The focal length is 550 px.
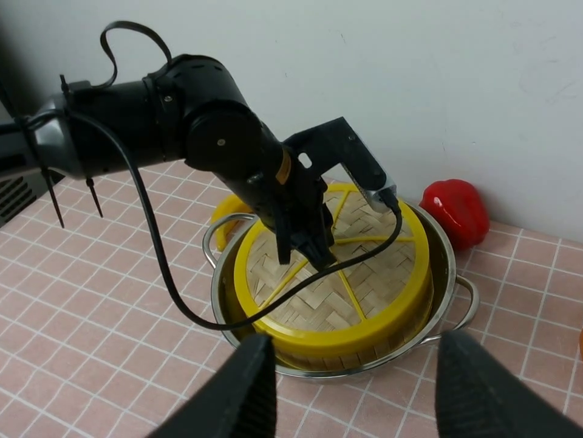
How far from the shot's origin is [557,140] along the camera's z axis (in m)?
0.603

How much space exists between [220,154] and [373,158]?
17.6 centimetres

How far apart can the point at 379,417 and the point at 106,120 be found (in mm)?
390

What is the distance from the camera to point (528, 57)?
22.06 inches

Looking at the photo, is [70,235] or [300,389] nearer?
[300,389]

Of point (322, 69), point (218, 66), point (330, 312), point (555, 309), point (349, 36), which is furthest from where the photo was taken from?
point (322, 69)

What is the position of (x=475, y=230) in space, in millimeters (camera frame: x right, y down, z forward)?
(228, 15, 671)

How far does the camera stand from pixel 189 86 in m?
0.388

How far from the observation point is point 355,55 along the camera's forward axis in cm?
67.9

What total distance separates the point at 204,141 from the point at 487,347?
0.396 meters

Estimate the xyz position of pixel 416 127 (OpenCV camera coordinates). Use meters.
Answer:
(0.160, -0.118, 0.701)

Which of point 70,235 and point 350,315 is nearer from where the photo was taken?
point 350,315

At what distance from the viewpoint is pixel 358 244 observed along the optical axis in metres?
0.597

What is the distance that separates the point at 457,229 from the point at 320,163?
0.807 ft

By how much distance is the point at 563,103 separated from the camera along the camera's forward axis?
57.1cm

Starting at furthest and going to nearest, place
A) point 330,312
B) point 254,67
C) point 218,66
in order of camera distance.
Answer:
point 254,67 > point 330,312 > point 218,66

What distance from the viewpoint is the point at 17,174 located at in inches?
14.46

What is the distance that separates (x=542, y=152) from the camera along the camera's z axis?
24.55 inches

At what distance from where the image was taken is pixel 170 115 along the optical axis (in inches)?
14.91

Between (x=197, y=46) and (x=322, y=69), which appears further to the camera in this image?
(x=197, y=46)

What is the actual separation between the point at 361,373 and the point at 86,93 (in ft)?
1.134

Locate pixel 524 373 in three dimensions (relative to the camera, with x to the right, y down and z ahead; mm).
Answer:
(245, 162, 563)

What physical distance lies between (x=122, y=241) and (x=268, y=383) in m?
0.772
